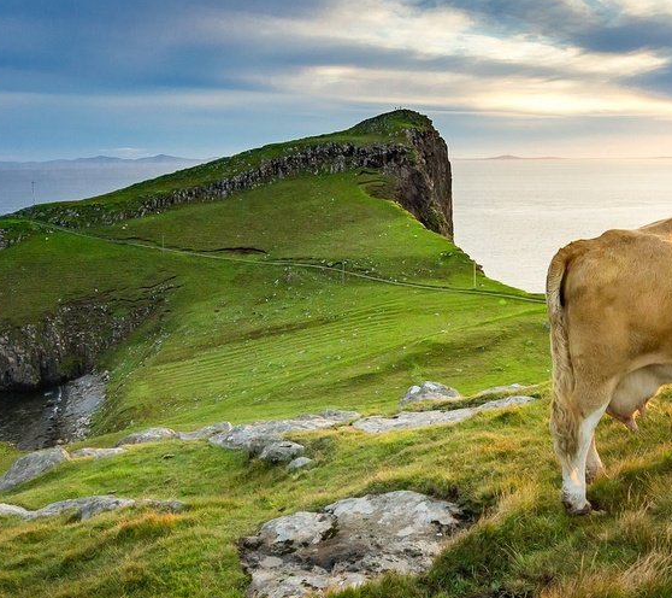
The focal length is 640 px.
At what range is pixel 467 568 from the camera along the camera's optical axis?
23.5 ft

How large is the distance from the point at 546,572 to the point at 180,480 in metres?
15.8

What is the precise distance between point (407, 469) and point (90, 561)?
6.44 meters

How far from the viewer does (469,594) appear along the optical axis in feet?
21.7

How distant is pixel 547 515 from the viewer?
779cm

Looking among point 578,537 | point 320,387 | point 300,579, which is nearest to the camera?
point 578,537

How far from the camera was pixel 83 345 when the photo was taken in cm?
8172

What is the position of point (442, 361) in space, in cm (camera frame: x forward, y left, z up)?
(4012, -686, -401)

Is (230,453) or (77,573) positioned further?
(230,453)

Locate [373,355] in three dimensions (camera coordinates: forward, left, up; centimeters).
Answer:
(4454, -275, -399)

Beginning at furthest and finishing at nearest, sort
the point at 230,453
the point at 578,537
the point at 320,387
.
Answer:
1. the point at 320,387
2. the point at 230,453
3. the point at 578,537

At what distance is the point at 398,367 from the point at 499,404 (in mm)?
19367

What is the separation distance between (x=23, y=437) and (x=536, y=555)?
2454 inches

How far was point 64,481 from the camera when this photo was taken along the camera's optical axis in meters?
24.4

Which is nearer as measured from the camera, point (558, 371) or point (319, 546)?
point (558, 371)

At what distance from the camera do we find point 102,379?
7279 centimetres

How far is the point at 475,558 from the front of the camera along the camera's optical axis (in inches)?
286

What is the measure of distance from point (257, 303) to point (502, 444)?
6343 centimetres

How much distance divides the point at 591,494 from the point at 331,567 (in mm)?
3833

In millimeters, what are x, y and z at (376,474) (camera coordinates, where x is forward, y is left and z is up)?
(13024, -854, -3614)

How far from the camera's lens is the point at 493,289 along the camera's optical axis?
62376 millimetres

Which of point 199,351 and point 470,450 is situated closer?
point 470,450

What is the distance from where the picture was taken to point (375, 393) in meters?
36.8
